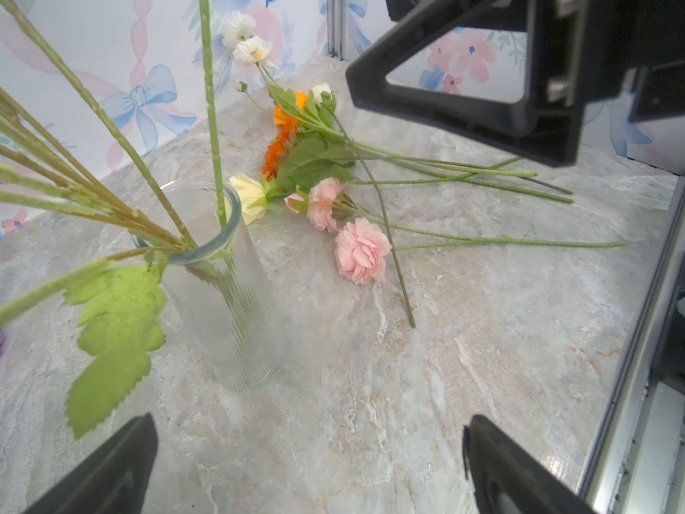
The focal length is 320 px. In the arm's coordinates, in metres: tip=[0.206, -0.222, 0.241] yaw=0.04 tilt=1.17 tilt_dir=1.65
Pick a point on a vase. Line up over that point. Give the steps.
Vase: pixel (215, 281)
Spot straight below the gripper: (325, 506)
Error right in the image ≈ -0.064 m
Error up in the image ≈ 0.102 m
Image right, in the arm's axes = (cos(yaw), sin(yaw)) = (cos(0.04), sin(0.04)) = (0.999, 0.040)
Image up, in the arm's axes = (-sin(yaw), cos(yaw)) = (-0.040, 0.999)
Move = error right × image right + error up × image up = -0.064 × (0.999, 0.040) + 0.102 × (-0.040, 0.999) = (-0.068, 0.099) m
Goal = tip + move = (0.206, -0.222) + (-0.068, 0.099) = (0.138, -0.123) m
Distance to move = √((-0.068)² + 0.099²) = 0.120 m
Lined up before the move (within 0.02 m)? 0.120 ≥ 0.02, so no
